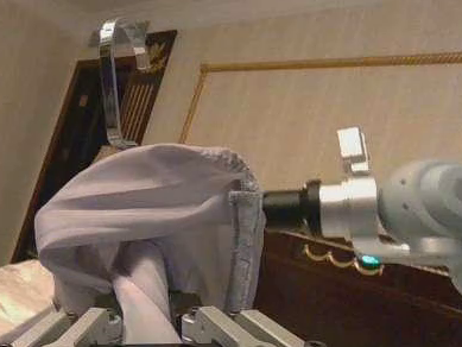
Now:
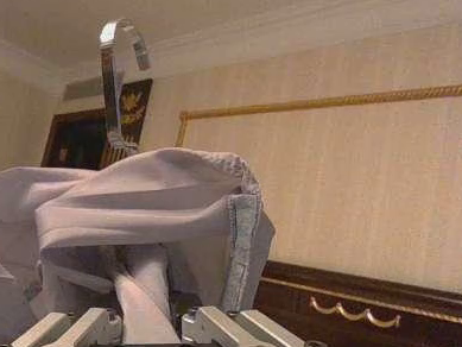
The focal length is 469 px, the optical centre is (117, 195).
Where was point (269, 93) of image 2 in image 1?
[286, 51]
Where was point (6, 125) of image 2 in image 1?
[30, 66]
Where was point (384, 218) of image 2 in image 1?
[378, 176]
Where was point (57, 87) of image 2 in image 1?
[82, 32]
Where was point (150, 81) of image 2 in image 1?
[174, 32]
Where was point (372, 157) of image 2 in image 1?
[375, 118]
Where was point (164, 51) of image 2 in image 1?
[190, 3]
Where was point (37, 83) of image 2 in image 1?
[63, 27]
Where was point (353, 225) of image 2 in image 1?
hidden
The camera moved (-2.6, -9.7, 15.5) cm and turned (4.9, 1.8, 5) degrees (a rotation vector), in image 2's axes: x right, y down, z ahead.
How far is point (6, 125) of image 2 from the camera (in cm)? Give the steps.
In image 1: (30, 66)
Lens distortion: small
With the camera's turn undone = (30, 66) rotated by (-4.9, -1.8, -5) degrees = (7, 116)
Parallax in y = 116 - 125 = -9 px, too small to triangulate
Depth: about 383.7 cm
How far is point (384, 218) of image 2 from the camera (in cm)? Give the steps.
In image 1: (378, 176)
Lens distortion: small
With the camera's turn undone = (378, 176) rotated by (-4.9, -1.8, -5) degrees = (358, 194)
Parallax in x = 358 - 384 = -26 px
Pixels from centre = 358 - 117 = 241 px
Depth = (focal length * move right - pixels from centre * move ahead) / parallax = (469 * (-2.6) - 241 * 15.5) / (-26) = (-1219.4 - 3735.5) / (-26) = -4954.9 / (-26) = 190.6 cm
